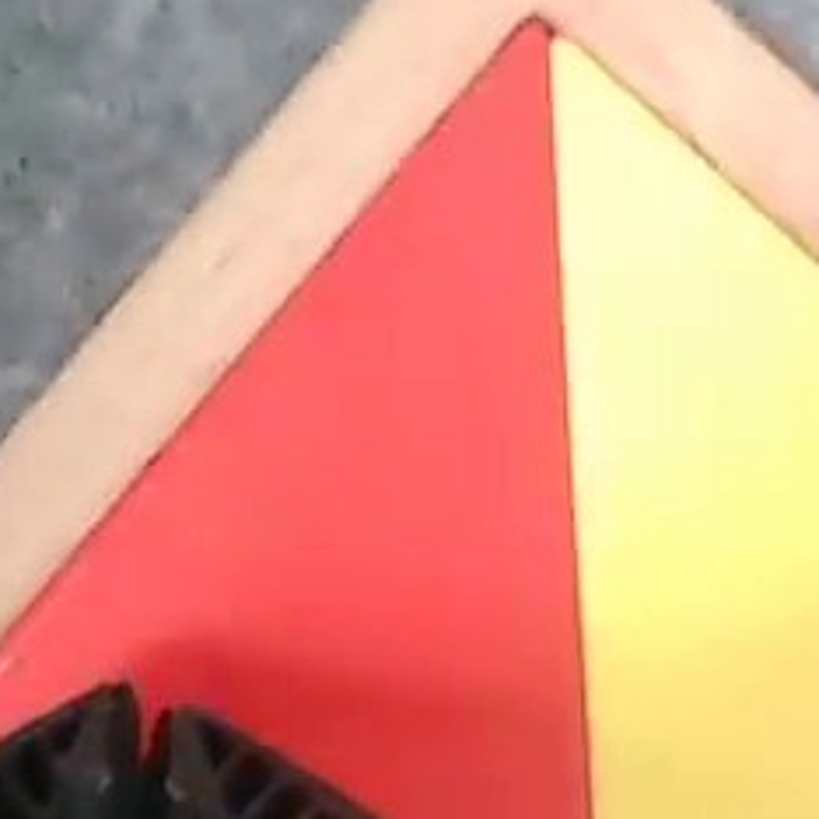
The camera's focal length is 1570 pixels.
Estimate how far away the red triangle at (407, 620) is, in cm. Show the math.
Real span: about 4.4 cm
Endpoints: (182, 430), (583, 769)
Span in pixels = sqrt((583 - 182)^2 + (769 - 430)^2) = 525 px
Distance from the camera = focal length * real span / span in pixels = 1570 * 4.4 / 525 = 13.2 cm
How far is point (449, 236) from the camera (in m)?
0.127
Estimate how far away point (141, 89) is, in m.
0.134
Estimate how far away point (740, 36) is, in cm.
12.6
